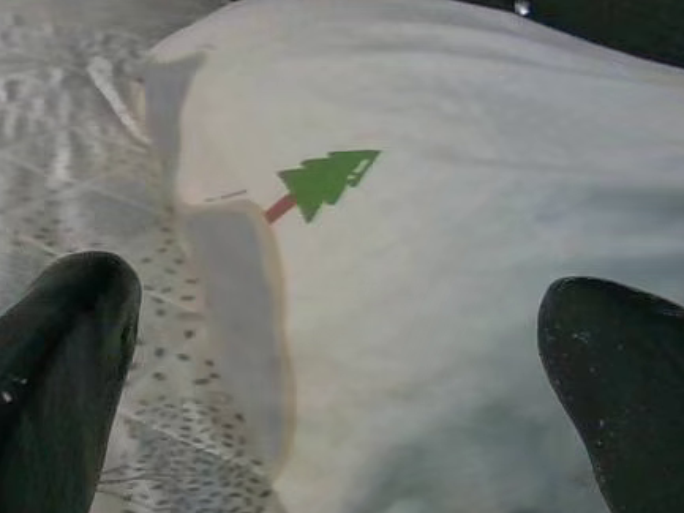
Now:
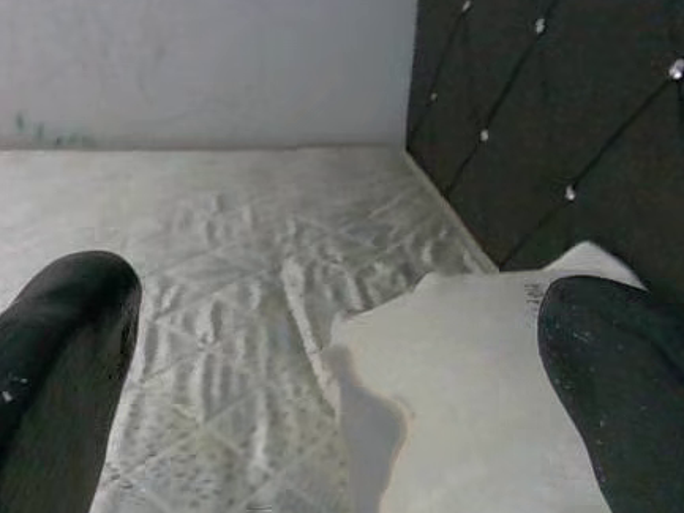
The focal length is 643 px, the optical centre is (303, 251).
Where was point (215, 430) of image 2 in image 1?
[7, 154]
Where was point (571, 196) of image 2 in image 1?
out of view
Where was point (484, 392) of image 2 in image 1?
[289, 13]
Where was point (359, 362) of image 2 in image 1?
[164, 53]
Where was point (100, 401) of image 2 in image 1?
on the gripper
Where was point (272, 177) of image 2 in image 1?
[78, 6]
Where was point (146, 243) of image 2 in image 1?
out of view
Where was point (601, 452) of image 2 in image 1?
on the gripper
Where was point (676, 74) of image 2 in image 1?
out of view
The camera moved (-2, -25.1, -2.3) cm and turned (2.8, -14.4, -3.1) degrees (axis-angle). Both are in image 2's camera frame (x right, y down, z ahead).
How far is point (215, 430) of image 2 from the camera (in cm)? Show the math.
Match in image 1: (7, 154)
Lens distortion: small
Corrected for the turn = (7, 154) rotated by (-2.8, 14.4, 3.1) degrees = (191, 182)
Disparity in y = 182 - 430 = -248 px
Pixels from centre = 182 - 251 = -69 px
Depth = (focal length * move down - pixels from centre * move ahead) / disparity = (643 * (-25.1) - (-69) * (-2.3)) / (-248) = (-16139.3 - 158.7) / (-248) = -16298 / (-248) = 65.7 cm
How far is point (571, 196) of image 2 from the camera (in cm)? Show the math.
Match in image 1: out of view, so can't triangulate
Estimated depth: about 75.7 cm
